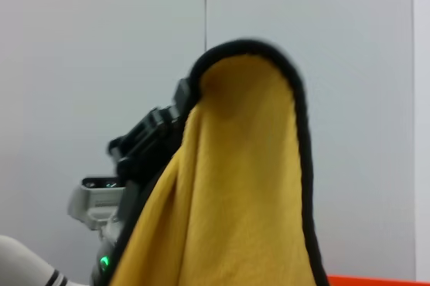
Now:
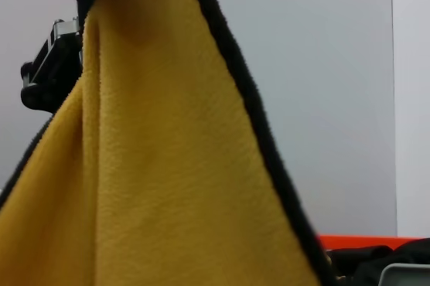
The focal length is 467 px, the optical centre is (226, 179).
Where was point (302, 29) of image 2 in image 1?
[323, 72]
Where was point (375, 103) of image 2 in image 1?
[395, 145]
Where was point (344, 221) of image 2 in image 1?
[363, 262]
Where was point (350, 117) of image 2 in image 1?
[370, 158]
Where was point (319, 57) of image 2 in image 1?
[339, 99]
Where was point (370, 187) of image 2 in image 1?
[390, 228]
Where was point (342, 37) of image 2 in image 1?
[362, 79]
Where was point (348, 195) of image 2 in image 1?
[367, 236]
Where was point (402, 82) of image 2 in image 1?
[423, 124]
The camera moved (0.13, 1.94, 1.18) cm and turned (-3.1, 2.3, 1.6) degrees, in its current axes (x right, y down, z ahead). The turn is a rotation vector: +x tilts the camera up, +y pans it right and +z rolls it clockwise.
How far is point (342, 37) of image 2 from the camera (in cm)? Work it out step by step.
Same point in image 1: (362, 79)
Lens distortion: small
Corrected for the turn = (362, 79) rotated by (3.1, -2.3, -1.6) degrees = (340, 50)
Disparity in y = 50 - 37 = 13 px
Pixels from centre = 50 - 179 = -129 px
Depth = (focal length × move down - pixels from centre × move ahead) / disparity = (467 × 1.94 - (-129) × 1.18) / 13 = (905.98 - (-152.22)) / 13 = 1058.2 / 13 = 81.4 cm
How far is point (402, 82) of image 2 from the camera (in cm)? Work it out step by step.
Same point in image 1: (423, 124)
Lens distortion: small
Corrected for the turn = (423, 124) rotated by (3.1, -2.3, -1.6) degrees = (401, 94)
Disparity in y = 94 - 82 = 12 px
Pixels from centre = 94 - 179 = -85 px
Depth = (focal length × move down - pixels from centre × move ahead) / disparity = (467 × 1.94 - (-85) × 1.18) / 12 = (905.98 - (-100.3)) / 12 = 1006.28 / 12 = 83.9 cm
